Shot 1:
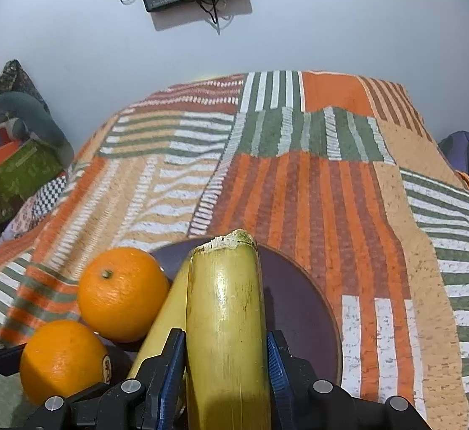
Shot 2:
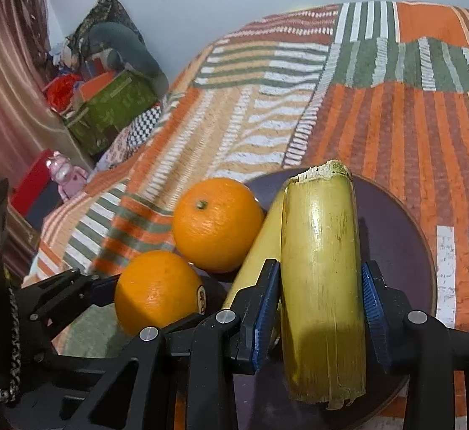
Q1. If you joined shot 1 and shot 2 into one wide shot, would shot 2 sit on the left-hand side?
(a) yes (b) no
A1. (a)

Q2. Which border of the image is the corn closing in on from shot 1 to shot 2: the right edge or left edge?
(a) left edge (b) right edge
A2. (b)

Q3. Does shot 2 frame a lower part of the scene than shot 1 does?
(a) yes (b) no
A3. (a)

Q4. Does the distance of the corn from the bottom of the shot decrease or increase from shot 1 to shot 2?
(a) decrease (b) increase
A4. (b)

